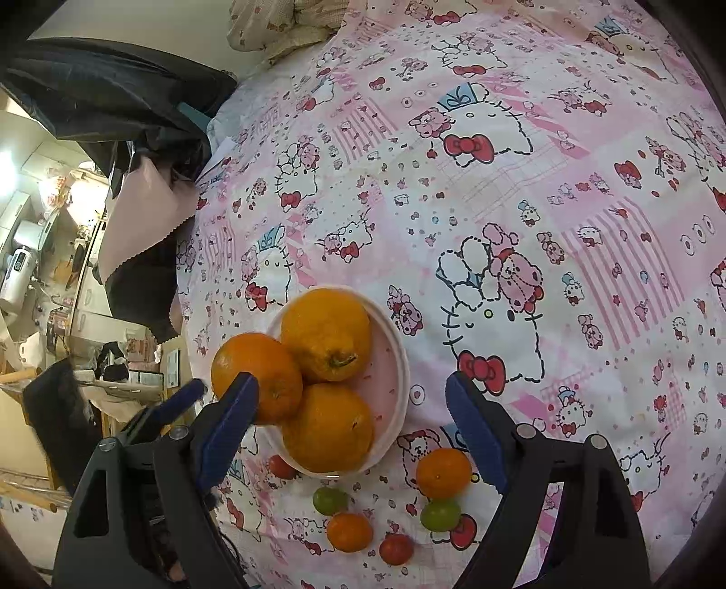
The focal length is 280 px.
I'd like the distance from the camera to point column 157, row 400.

1.280 m

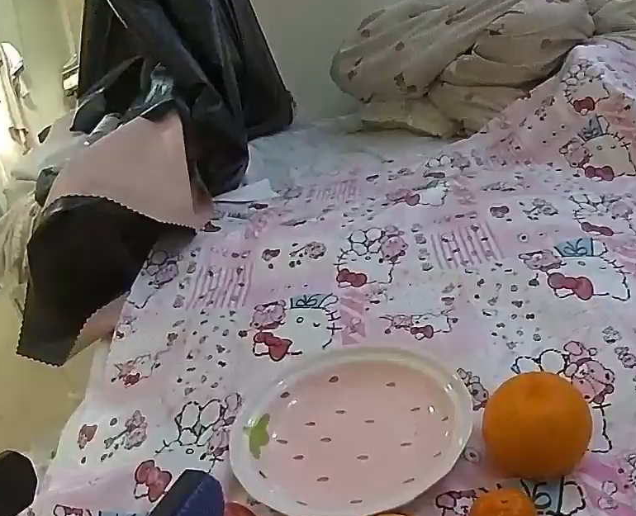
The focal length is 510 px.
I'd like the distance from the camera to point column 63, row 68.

3.467 m

